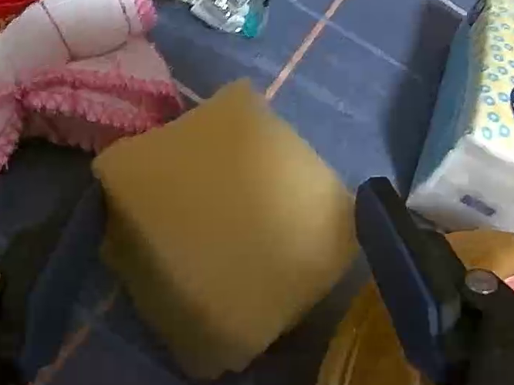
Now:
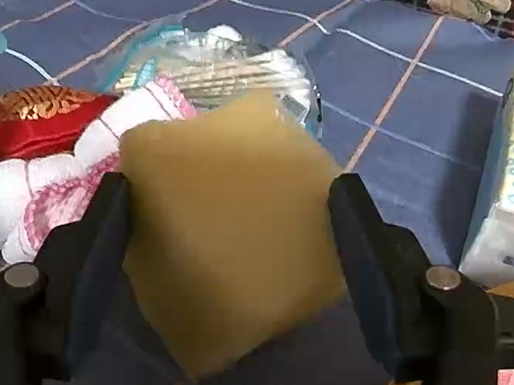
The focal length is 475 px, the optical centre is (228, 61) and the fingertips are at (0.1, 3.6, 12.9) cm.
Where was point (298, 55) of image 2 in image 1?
out of view
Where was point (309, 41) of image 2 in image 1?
out of view
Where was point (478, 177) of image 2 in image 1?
[433, 94]
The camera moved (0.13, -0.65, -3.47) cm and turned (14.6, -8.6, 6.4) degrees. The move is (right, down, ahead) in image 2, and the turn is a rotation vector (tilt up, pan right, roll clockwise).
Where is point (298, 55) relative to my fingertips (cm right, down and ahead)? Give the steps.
Same point in image 1: out of view, so can't triangulate
Estimated depth ≈ 33.1 cm
Right of the camera = (x - centre x) · depth / focal length = (298 - 228) · 33.1 / 475 = 4.9 cm
Down from the camera = (y - centre y) · depth / focal length = (55 - 61) · 33.1 / 475 = -0.4 cm
Offset = (right, down, depth) - fingertips = (4.9, -0.4, 33.1) - (0.1, 3.6, 12.9) = (4.8, -4.0, 20.2) cm
Between the fingers? no
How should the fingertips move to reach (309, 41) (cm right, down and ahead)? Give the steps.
Same point in image 1: out of view, so can't triangulate
Estimated depth ≈ 35.0 cm
Right of the camera = (x - centre x) · depth / focal length = (309 - 228) · 35.0 / 475 = 6.0 cm
Down from the camera = (y - centre y) · depth / focal length = (41 - 61) · 35.0 / 475 = -1.5 cm
Offset = (right, down, depth) - fingertips = (6.0, -1.5, 35.0) - (0.1, 3.6, 12.9) = (5.9, -5.1, 22.1) cm
Between the fingers? no
